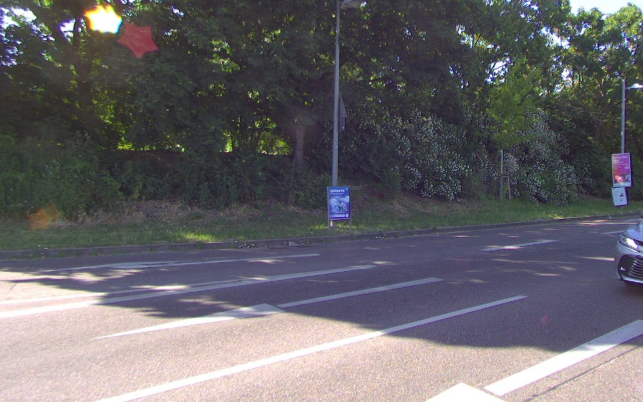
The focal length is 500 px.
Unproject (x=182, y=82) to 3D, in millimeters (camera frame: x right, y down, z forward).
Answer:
(-3394, -2798, 12188)

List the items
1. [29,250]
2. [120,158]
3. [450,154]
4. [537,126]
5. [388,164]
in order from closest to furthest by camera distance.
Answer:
1. [29,250]
2. [120,158]
3. [388,164]
4. [450,154]
5. [537,126]

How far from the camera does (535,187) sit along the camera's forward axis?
73.9ft

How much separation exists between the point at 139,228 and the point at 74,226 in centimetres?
151

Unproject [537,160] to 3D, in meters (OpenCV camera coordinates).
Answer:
(11.67, -2.10, 26.12)

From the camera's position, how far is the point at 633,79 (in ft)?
87.7

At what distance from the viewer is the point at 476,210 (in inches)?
768

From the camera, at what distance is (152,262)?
9.06 metres

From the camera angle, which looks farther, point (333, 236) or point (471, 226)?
point (471, 226)

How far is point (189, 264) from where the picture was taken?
8.81m

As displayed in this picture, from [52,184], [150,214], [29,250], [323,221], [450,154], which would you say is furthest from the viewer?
[450,154]

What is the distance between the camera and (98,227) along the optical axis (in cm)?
1214

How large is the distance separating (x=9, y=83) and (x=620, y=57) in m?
27.8

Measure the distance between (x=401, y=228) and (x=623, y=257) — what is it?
755cm

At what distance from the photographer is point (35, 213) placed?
40.1 feet

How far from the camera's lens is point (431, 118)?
22878 millimetres

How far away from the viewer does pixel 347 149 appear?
19077 mm

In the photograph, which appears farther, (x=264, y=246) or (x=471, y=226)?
(x=471, y=226)

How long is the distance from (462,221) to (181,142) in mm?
8762

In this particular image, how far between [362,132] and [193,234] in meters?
9.86

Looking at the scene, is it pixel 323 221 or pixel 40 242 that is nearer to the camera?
pixel 40 242

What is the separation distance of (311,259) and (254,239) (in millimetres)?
2536

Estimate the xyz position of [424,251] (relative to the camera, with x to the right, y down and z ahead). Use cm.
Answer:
(219, 104, 1046)
